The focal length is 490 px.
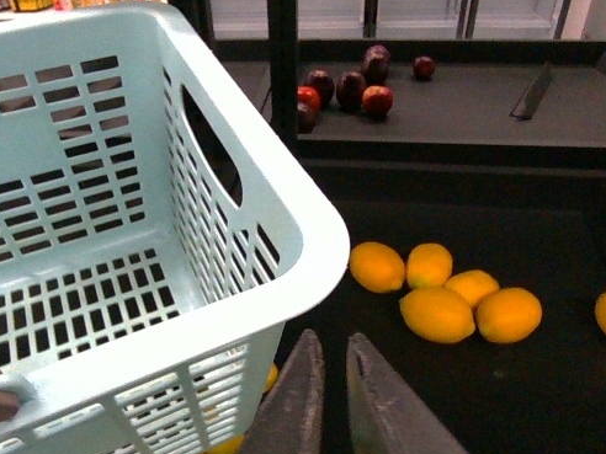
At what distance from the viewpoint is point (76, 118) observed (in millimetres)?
348

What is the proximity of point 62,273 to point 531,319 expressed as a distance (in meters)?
0.53

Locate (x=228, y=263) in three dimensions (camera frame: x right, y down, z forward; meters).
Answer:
(-0.043, 0.021, 0.282)

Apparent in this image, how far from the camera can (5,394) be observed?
0.13 meters

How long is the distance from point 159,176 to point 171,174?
0.068 feet

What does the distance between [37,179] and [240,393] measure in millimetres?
386

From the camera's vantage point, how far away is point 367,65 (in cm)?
137.5

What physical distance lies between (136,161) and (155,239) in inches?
2.94

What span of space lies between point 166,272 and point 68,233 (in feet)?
0.29

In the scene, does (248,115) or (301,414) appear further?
(248,115)

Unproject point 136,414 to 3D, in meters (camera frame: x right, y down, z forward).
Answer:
(-0.070, 0.079, 0.201)

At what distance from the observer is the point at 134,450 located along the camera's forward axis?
0.23m

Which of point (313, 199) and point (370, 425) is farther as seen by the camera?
point (313, 199)

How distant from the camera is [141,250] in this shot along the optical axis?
41.7 centimetres

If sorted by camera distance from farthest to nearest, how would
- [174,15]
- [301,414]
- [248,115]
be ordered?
[174,15] > [248,115] > [301,414]

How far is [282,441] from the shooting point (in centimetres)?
6.7

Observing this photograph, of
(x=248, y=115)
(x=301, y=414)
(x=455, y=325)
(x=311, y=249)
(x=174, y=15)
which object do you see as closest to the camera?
(x=301, y=414)

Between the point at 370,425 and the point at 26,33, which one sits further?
the point at 26,33

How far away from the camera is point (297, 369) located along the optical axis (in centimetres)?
8.3

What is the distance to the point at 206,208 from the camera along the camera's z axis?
1.006ft

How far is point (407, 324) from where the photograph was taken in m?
0.65

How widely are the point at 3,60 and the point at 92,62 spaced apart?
0.190ft

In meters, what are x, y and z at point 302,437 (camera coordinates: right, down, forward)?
(0.000, 0.030, 0.068)
